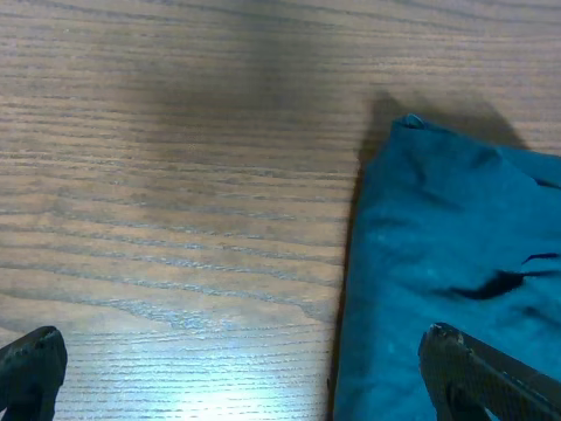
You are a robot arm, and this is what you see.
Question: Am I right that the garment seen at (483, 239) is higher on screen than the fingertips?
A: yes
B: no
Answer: A: yes

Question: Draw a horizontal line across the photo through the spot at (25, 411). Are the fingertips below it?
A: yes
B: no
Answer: B: no

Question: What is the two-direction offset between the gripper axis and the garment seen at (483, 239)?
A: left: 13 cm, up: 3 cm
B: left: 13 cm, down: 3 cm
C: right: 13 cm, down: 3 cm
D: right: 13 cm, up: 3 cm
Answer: C: right: 13 cm, down: 3 cm

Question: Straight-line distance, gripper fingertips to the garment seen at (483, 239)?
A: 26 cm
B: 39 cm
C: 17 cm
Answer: C: 17 cm

